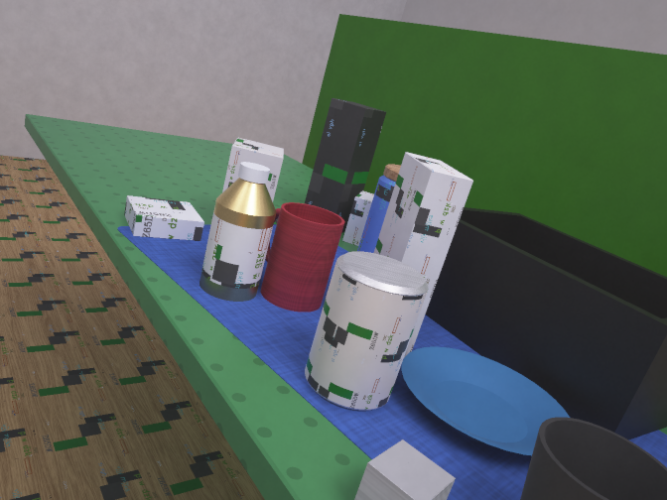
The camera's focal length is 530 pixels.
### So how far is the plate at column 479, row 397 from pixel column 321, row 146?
~0.49 metres

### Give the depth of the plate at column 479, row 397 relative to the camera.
~0.49 metres

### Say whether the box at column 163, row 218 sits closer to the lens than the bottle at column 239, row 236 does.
no

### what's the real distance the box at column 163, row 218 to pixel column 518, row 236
~0.48 metres

